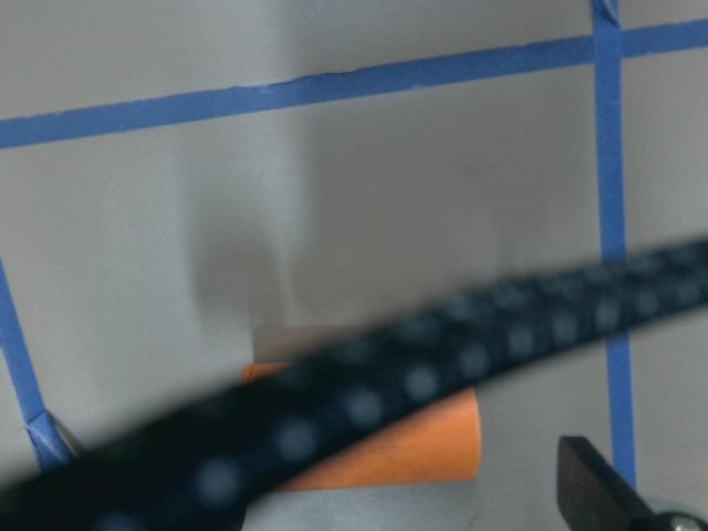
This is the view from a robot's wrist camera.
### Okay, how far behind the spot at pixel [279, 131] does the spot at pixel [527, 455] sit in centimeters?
3.1cm.

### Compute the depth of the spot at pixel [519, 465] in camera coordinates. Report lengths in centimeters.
22.2cm.

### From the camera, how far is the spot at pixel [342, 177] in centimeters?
19.4cm.

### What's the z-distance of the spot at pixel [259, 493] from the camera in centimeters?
14.7cm.

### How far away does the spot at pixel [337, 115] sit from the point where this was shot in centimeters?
18.9cm.

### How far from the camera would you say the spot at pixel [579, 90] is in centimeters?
19.1cm.

